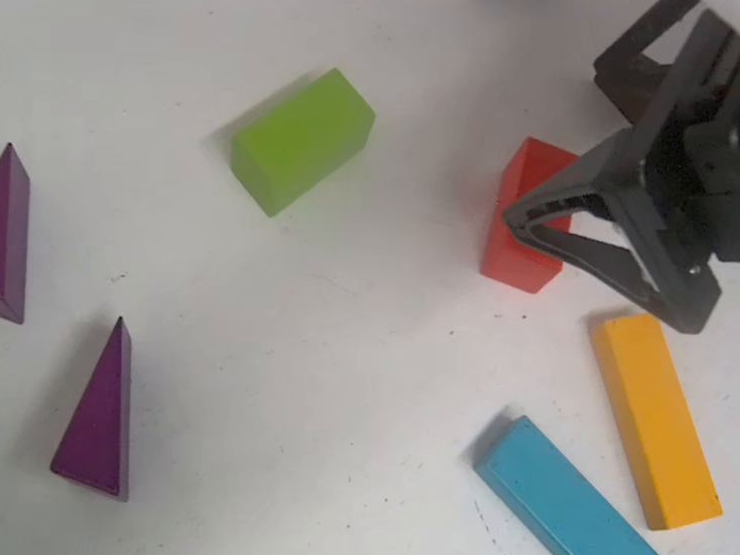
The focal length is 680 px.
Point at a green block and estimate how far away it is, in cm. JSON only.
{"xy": [314, 130], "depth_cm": 29.9}
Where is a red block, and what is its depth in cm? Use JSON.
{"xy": [535, 155], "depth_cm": 31.6}
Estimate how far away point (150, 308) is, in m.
0.292
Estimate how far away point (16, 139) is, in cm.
30.4
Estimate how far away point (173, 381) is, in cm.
28.5
